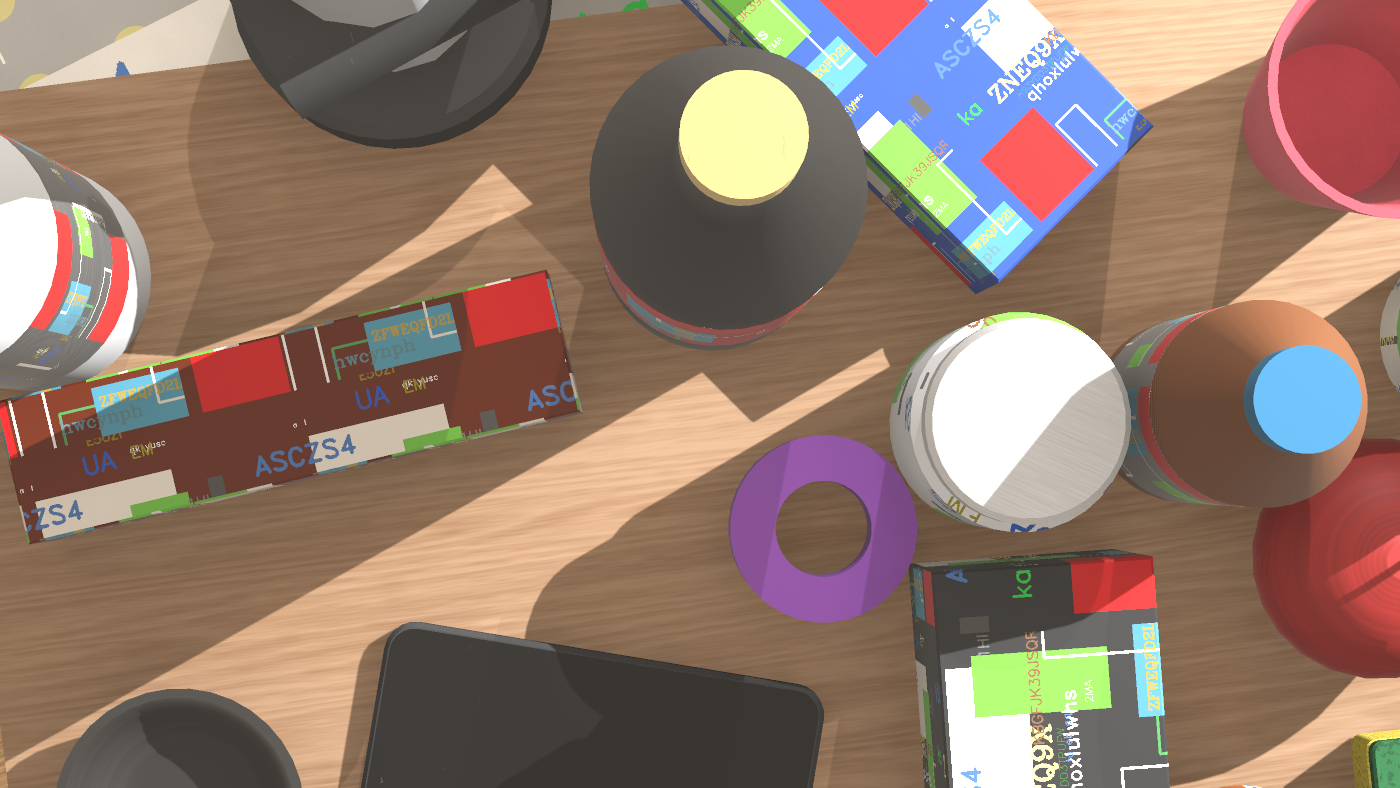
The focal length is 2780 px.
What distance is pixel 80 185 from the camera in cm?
86.4

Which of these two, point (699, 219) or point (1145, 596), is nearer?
point (699, 219)

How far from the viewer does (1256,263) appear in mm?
947

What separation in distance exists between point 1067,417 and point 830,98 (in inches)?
5.83

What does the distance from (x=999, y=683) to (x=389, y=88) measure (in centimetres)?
27.5

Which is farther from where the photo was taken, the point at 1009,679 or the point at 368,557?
the point at 368,557

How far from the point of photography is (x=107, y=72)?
941 millimetres

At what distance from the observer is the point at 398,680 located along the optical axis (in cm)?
93.0

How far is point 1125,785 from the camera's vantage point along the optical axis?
866mm

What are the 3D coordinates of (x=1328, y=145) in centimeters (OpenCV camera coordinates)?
(21.3, -8.4, 94.5)

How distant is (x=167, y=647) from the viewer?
0.937 m

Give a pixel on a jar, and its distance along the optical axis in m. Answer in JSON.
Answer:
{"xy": [1011, 423], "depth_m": 0.845}

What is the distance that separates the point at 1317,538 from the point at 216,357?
358 mm

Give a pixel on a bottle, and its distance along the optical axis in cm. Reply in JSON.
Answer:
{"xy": [1241, 406], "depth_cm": 78.9}

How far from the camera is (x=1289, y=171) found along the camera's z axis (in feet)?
2.878

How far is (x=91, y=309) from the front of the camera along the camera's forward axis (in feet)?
2.801

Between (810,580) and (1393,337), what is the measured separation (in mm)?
210

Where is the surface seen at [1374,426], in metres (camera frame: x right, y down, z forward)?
(0.230, 0.011, 0.947)

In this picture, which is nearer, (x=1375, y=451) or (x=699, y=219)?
(x=699, y=219)
